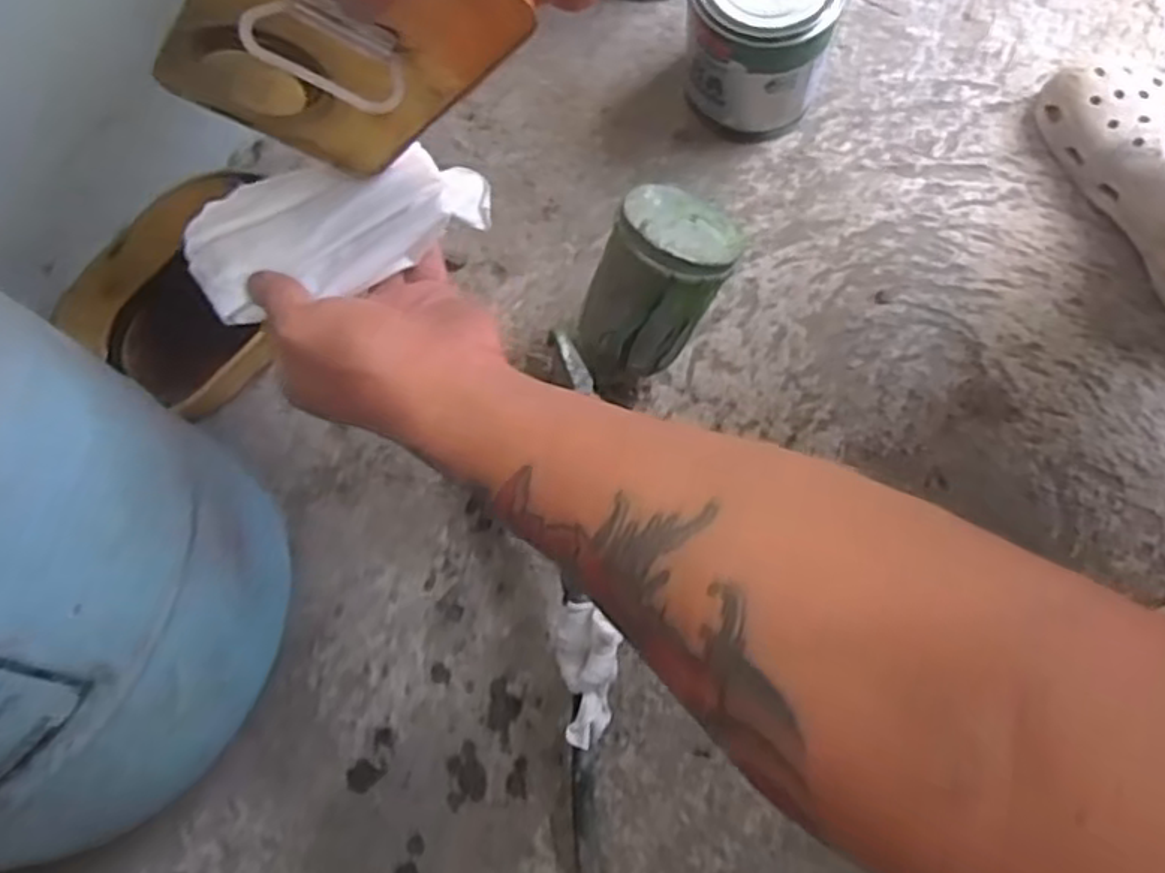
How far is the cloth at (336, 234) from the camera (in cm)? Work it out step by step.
Edges: (190, 275), (484, 177)
Actual span ≈ 14.8 cm
Span in pixels = √((484 - 190)² + (275 - 177)²) = 310 px
Focal length ≈ 880 px
Distance from the camera = focal length · actual span / span in pixels = 880 · 14.8 / 310 = 42.0 cm
